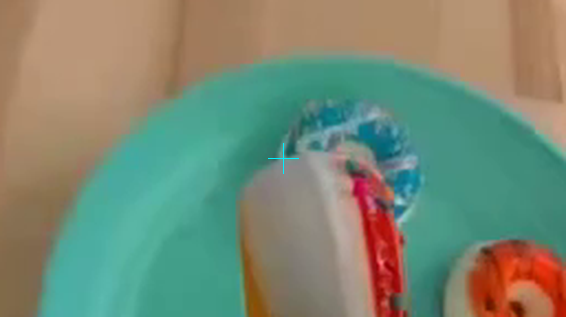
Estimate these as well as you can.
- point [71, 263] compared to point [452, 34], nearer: point [71, 263]
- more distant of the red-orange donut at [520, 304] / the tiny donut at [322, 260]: red-orange donut
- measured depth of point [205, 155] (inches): 9
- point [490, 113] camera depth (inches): 10
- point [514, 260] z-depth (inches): 9
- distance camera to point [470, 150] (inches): 10
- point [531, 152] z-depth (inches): 10
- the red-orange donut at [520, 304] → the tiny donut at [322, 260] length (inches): 6
